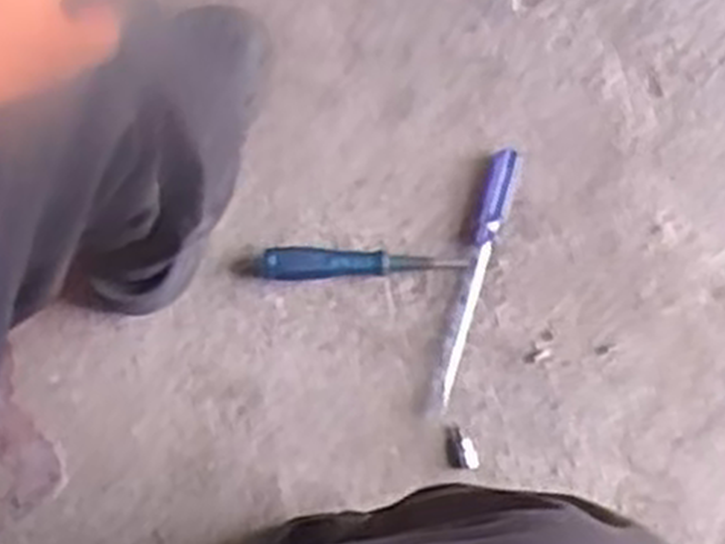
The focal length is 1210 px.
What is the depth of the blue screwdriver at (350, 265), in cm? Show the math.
Opposite edges: (239, 263), (466, 263)
Physical size across the view ≈ 18.9 cm
Size in the image = 466 - 239 = 227 px
Distance = focal length * physical size / size in the image = 1210 * 18.9 / 227 = 100.7 cm
